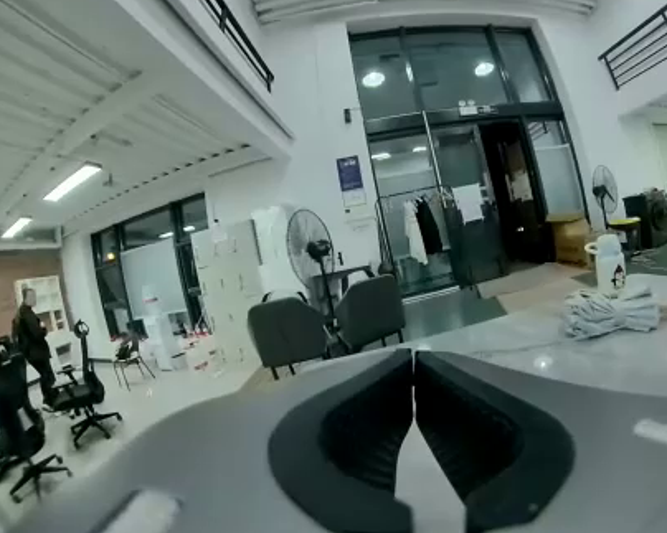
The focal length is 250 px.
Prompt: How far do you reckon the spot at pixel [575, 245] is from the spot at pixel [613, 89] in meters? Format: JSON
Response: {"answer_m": 3.27}

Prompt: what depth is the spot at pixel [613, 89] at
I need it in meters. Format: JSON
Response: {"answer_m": 1.83}

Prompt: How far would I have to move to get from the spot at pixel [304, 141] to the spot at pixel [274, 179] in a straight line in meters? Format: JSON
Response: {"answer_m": 0.63}

